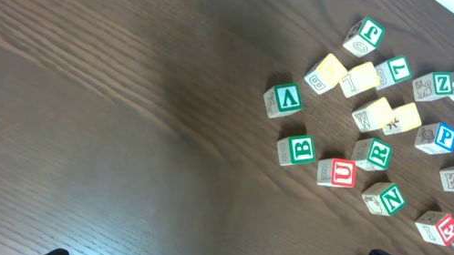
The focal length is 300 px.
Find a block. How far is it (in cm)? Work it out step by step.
Position in the image: (324, 76)
Endpoints: (315, 64), (335, 84)
Apparent size = √((335 − 315)² + (84 − 64)²) = 28 px
Real size ≈ 3.3 cm
Distance = focal length × real size / apparent size = 300 × 3.3 / 28 = 35.4 cm
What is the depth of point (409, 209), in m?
0.39
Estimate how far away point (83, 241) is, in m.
0.30
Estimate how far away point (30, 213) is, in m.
0.29
